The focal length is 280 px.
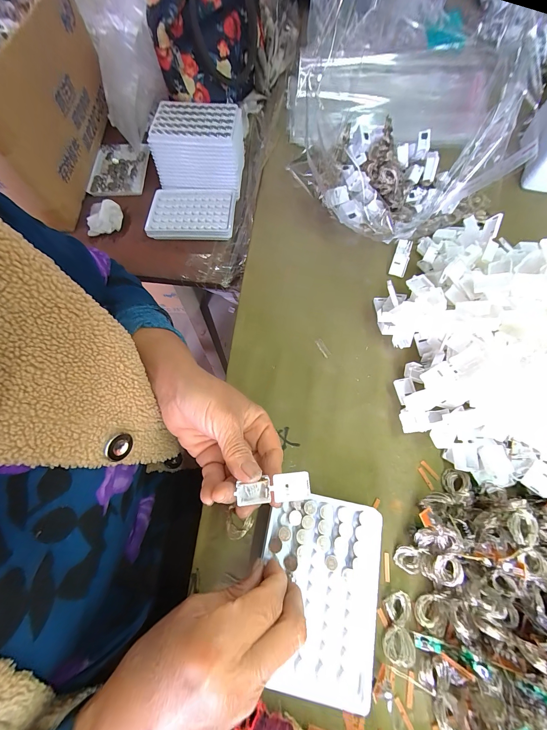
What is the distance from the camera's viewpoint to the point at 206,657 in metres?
0.148

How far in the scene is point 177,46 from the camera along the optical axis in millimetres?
424

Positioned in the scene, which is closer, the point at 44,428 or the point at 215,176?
the point at 44,428

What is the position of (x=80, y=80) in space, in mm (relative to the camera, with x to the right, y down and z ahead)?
(-308, -453, 451)

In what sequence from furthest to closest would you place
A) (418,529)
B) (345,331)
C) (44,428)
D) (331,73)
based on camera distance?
(331,73)
(345,331)
(418,529)
(44,428)

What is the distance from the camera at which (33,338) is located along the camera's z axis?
0.194m

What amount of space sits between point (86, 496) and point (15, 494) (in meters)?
0.050

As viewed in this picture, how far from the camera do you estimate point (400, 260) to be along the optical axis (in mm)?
369

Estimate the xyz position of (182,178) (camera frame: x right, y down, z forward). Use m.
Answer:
(-0.142, -0.293, 0.444)

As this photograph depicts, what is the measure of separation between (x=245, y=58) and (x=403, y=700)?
0.872 meters

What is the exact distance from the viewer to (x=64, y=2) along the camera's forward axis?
0.433 meters

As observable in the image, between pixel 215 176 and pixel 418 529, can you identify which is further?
pixel 215 176

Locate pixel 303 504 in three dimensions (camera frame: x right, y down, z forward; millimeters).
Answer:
(26, 121, 246)

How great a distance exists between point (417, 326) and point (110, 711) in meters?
0.372

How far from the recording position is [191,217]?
1.430 feet

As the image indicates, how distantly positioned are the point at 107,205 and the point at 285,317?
32.8cm

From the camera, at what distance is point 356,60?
0.473 meters

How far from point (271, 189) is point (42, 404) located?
0.404 meters

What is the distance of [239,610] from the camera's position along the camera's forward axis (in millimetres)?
166

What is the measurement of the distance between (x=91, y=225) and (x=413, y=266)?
1.560ft

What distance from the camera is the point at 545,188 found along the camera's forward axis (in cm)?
43.2

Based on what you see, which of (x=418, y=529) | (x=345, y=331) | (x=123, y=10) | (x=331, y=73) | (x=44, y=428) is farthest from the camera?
(x=331, y=73)

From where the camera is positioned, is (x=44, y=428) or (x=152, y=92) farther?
(x=152, y=92)
